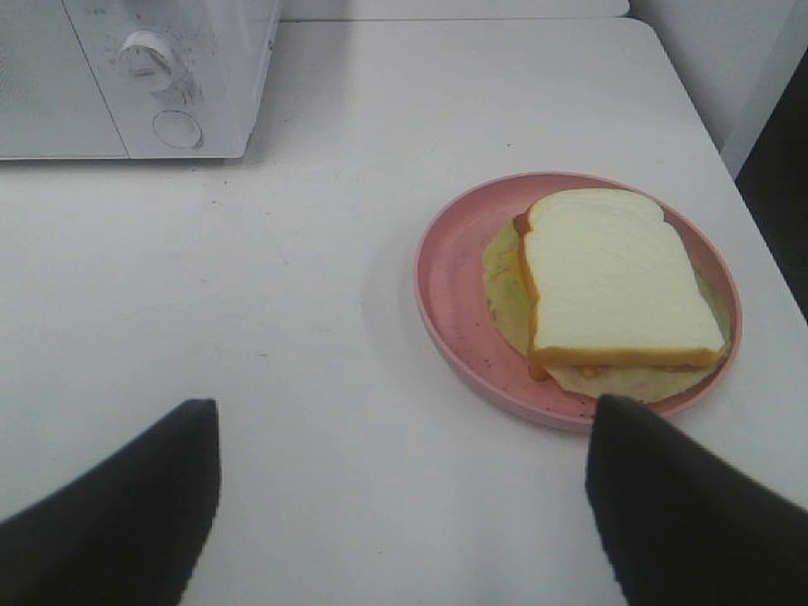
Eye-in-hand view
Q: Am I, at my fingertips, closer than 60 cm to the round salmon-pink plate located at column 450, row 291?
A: yes
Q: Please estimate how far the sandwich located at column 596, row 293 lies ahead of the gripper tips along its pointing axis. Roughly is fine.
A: 24 cm
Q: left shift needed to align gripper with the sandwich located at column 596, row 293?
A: no
